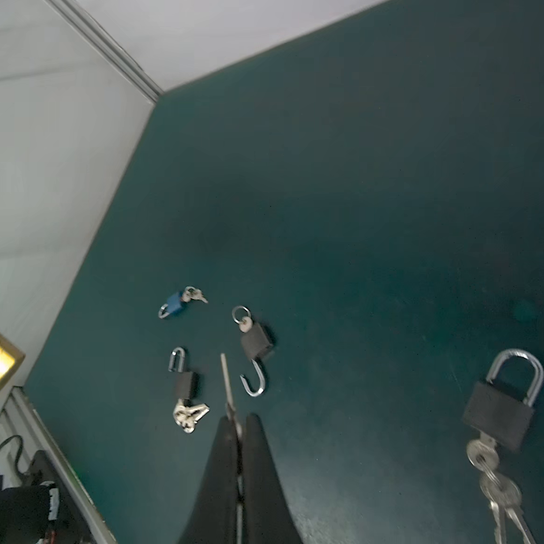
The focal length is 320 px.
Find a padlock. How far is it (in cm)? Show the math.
Position in the image: (500, 416)
Endpoints: (489, 436), (525, 351)
Span in pixels = sqrt((525 - 489)^2 + (436 - 351)^2) = 92 px
True span ≈ 6.0 cm
Distance = focal length * true span / span in pixels = 320 * 6.0 / 92 = 20.9 cm
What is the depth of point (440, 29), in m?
0.37
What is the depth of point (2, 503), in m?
0.39
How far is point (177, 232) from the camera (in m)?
0.53
